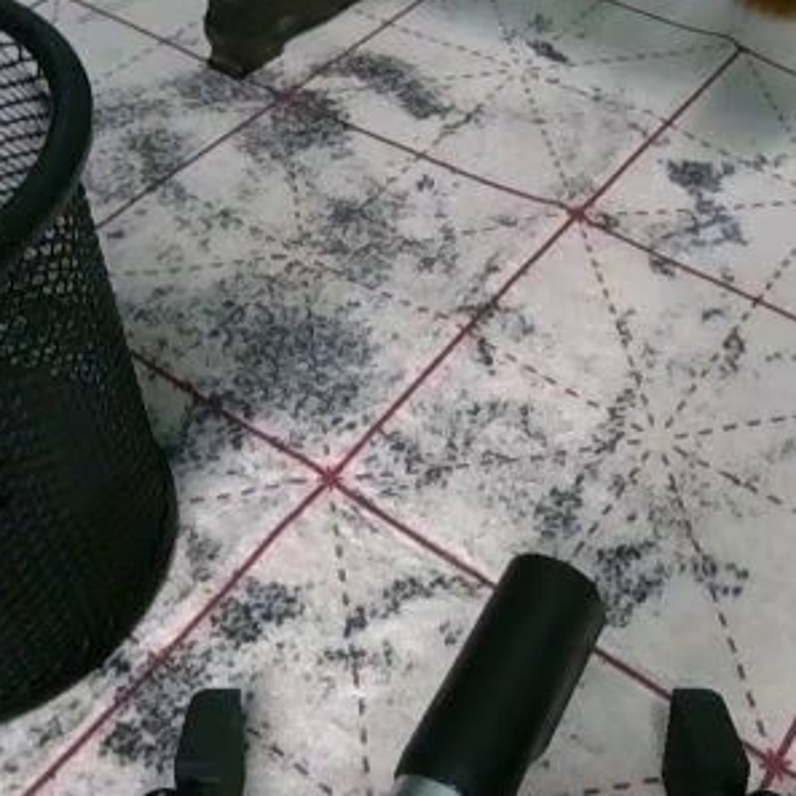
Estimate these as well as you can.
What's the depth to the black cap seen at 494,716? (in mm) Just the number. 170
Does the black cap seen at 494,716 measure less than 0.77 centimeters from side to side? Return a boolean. false
